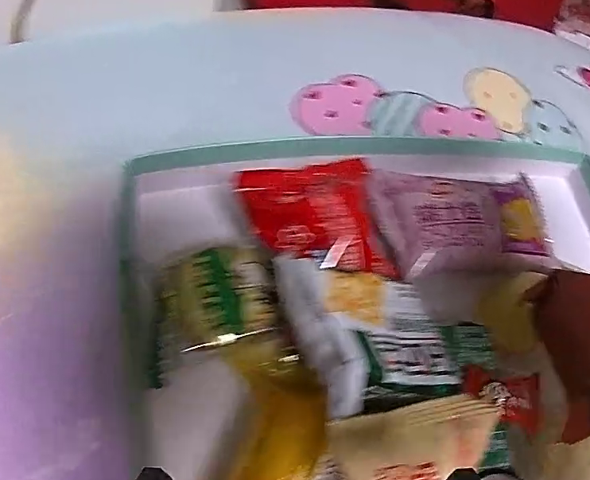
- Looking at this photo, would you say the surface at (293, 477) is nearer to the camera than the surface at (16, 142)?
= yes
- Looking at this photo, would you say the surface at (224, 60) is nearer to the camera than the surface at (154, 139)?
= no
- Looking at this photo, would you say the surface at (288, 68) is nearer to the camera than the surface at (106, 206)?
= no
